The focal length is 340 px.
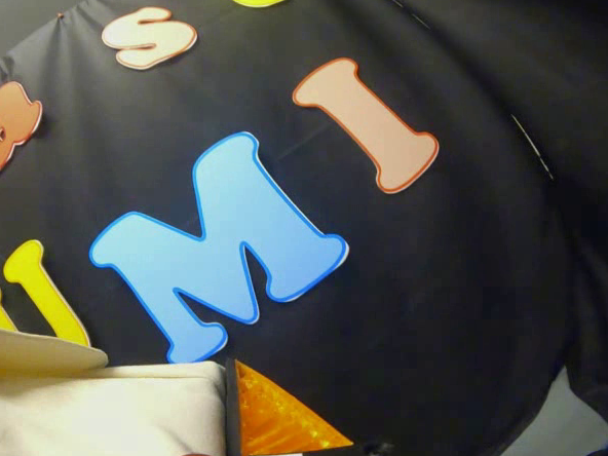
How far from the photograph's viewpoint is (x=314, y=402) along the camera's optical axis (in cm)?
49.3

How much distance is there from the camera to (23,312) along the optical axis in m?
0.421

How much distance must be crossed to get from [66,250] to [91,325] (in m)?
0.156

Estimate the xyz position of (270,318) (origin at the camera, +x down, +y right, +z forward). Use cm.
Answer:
(16.0, -4.7, 49.2)

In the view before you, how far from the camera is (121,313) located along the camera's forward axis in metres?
0.453

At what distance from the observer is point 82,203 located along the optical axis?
18.32 inches

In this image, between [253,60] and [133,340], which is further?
[253,60]

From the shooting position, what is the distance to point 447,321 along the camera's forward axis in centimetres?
56.3

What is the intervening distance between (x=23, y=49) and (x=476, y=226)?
1.142 m

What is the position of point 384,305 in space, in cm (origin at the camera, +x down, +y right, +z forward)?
(14.6, 14.2, 53.5)

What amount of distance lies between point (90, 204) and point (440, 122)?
68.1cm

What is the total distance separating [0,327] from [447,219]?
35.71 inches

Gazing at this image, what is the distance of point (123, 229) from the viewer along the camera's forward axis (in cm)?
46.7

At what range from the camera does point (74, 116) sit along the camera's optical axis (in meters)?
0.481

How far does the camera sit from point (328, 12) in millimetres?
602

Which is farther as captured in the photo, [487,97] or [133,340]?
[487,97]

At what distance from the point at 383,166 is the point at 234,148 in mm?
258

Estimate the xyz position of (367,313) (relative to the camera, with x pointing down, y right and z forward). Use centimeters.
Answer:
(15.9, 11.1, 52.6)

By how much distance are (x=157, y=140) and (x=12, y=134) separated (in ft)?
1.153

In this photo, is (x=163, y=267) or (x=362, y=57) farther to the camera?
(x=362, y=57)

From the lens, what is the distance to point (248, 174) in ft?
1.675
